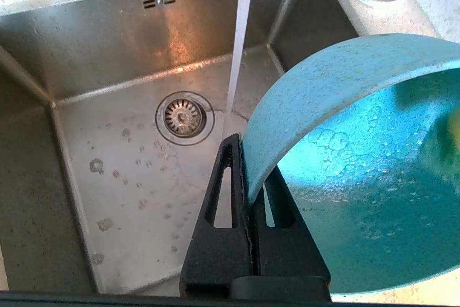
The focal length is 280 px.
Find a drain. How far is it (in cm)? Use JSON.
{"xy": [185, 114], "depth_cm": 55.1}
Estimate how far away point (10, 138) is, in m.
0.357
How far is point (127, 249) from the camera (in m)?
0.473
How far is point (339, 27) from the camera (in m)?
0.422
